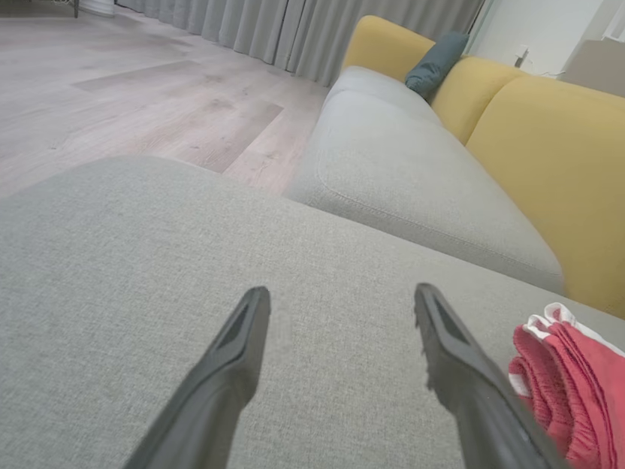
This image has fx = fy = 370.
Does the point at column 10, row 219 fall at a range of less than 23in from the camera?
yes
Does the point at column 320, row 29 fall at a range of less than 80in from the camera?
no
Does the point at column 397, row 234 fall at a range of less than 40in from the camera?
yes
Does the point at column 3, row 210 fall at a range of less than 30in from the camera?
yes
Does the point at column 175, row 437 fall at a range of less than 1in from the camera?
no
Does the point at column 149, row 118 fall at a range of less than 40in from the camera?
no
